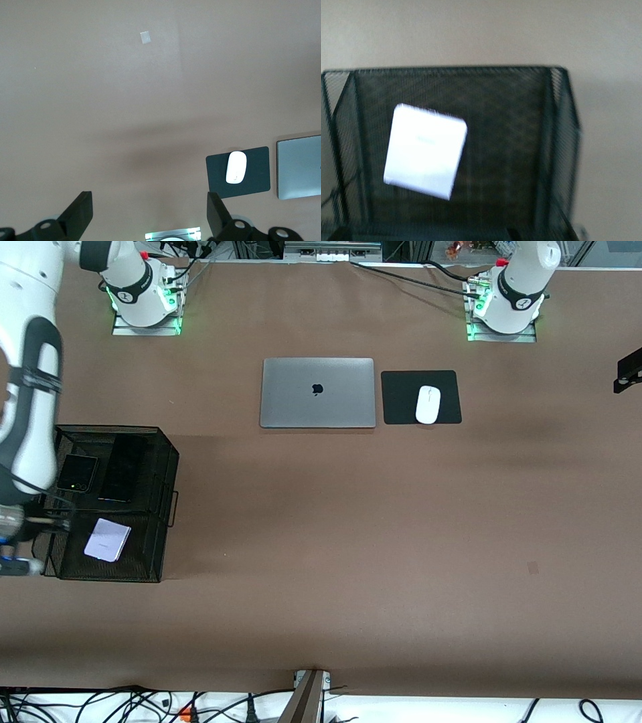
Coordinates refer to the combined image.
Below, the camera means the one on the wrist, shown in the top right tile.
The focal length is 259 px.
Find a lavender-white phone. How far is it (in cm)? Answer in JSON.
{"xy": [424, 151], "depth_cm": 25.8}
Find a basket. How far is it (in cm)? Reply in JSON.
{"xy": [553, 147], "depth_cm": 27.4}
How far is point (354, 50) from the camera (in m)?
0.32
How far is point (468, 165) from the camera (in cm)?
34.9
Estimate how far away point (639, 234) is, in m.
0.35
